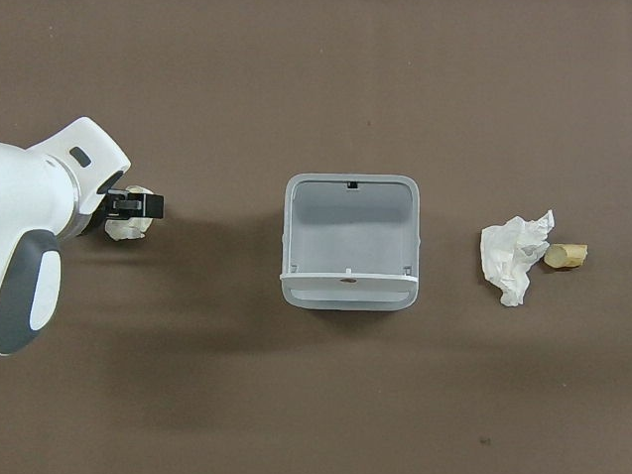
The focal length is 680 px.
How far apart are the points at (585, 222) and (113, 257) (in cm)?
61.6
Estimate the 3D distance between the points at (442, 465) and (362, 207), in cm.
34.1
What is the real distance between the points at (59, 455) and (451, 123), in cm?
64.9
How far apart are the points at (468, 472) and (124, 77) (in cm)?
68.0
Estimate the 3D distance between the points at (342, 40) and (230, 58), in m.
0.154
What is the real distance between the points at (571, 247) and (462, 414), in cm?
25.2
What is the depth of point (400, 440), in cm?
85.0
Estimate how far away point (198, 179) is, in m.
0.893
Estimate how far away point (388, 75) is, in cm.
92.1
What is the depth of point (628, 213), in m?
0.892
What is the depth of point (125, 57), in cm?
91.9
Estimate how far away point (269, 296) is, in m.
0.869
